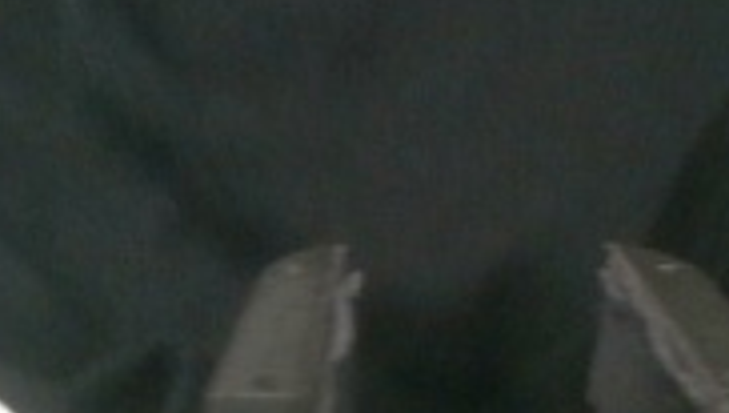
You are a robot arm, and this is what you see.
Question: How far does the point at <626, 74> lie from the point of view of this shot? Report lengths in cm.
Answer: 18.0cm

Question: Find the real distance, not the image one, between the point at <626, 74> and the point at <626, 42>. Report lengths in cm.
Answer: 0.8cm

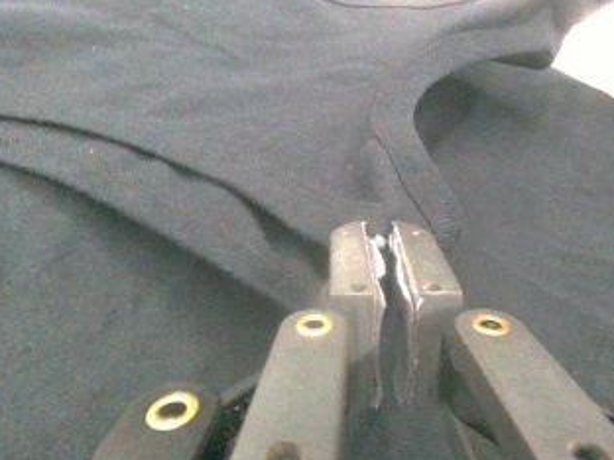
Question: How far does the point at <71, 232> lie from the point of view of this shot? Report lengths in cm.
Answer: 17.2cm

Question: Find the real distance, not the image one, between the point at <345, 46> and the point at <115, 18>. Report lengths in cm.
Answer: 13.8cm

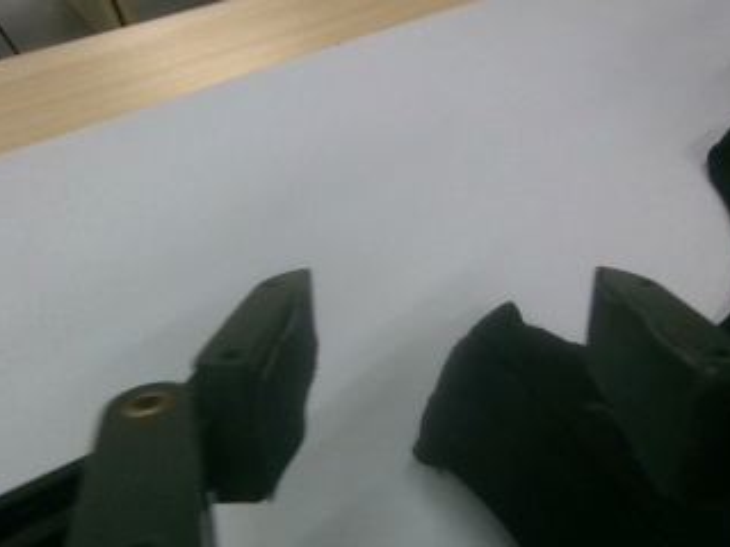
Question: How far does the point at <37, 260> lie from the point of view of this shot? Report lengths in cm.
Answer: 16.7cm

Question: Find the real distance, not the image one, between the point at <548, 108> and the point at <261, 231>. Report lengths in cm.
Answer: 13.6cm

